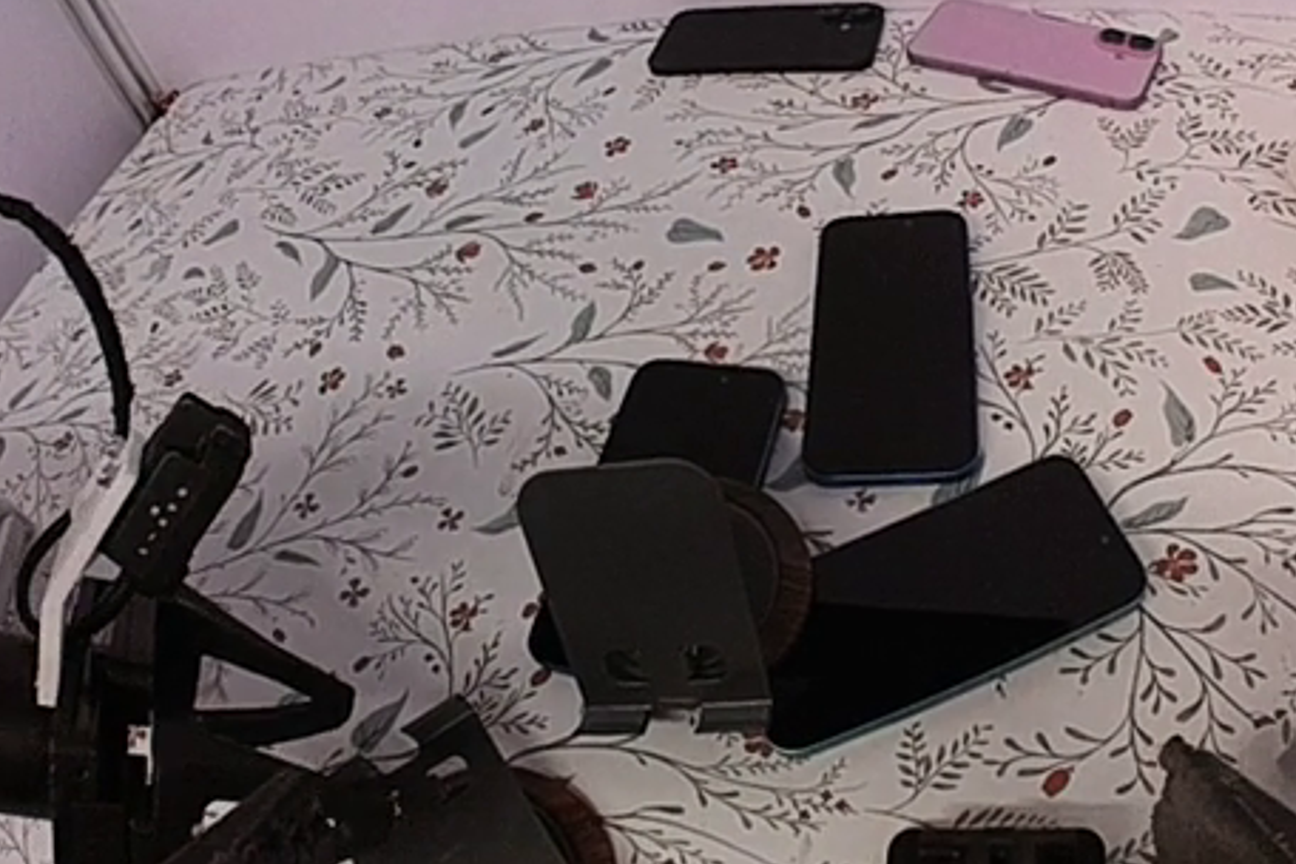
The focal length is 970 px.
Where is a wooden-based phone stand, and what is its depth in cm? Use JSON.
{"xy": [640, 584], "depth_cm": 30.1}
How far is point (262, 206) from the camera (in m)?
0.614
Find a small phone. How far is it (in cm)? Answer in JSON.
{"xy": [694, 422], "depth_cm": 40.2}
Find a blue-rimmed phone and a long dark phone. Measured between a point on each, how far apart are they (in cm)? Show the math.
Blue-rimmed phone: at (956, 601), depth ≈ 32.6 cm
Long dark phone: at (891, 385), depth ≈ 39.5 cm
Offset in the image plane ≈ 7.4 cm
Depth offset = 39.5 - 32.6 = 6.9 cm
Distance = √(offset in the image plane² + depth offset²) = √(7.4² + 6.9²) = 10.1 cm
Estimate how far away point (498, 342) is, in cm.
47.3
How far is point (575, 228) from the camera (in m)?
0.519
